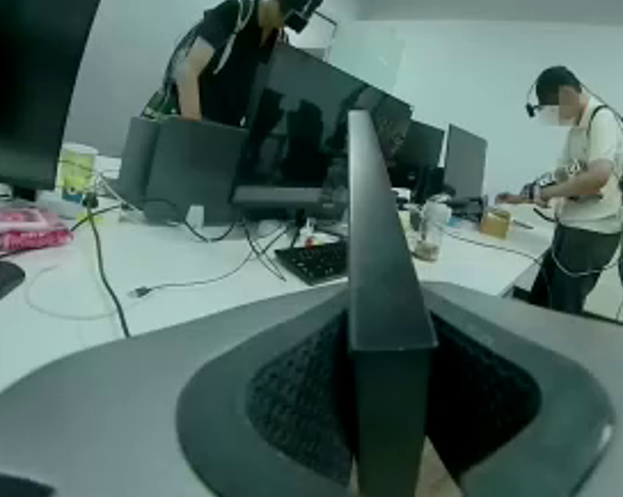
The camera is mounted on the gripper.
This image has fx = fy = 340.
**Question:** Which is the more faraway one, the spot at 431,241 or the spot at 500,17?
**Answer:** the spot at 500,17

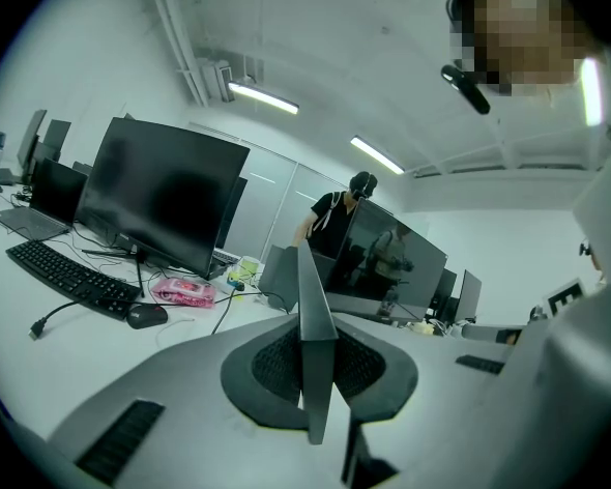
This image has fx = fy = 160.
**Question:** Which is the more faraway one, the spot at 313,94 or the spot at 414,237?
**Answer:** the spot at 313,94

